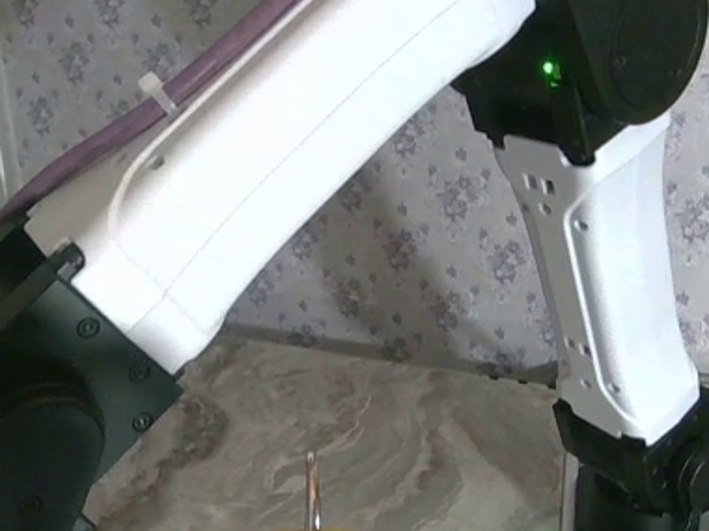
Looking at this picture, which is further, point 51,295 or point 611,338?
point 611,338

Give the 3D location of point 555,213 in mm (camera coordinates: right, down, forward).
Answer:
(91, -23, 344)

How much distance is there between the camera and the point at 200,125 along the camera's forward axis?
0.729 ft

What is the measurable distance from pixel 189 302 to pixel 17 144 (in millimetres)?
815

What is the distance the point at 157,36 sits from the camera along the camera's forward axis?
82.5 centimetres

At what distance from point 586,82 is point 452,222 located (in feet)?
1.69

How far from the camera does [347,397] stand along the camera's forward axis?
2.322 feet

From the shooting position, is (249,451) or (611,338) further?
(249,451)

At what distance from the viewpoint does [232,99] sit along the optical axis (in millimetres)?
225

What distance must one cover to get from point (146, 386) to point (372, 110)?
11.6 cm

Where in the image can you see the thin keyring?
(312, 502)

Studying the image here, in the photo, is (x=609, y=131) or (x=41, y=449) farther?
(x=609, y=131)

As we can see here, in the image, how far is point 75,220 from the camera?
0.701 ft

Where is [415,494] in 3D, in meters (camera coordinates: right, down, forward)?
(0.047, 0.180, 0.571)

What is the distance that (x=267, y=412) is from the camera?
2.221 feet

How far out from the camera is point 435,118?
2.521 ft

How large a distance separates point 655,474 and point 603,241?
0.16 m

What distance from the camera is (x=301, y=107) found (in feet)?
0.77
